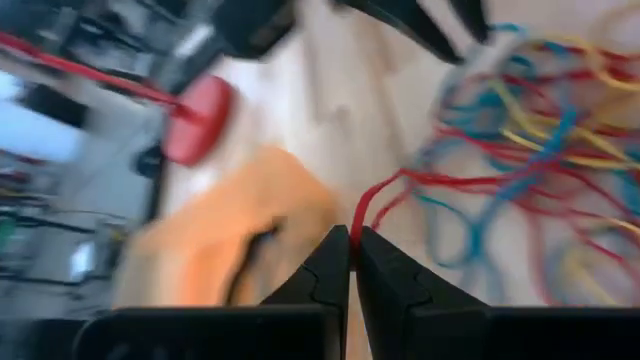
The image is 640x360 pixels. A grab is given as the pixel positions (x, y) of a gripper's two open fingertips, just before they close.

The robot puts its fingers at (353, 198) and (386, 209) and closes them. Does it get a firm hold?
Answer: Yes

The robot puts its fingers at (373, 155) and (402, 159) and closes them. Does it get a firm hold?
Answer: No

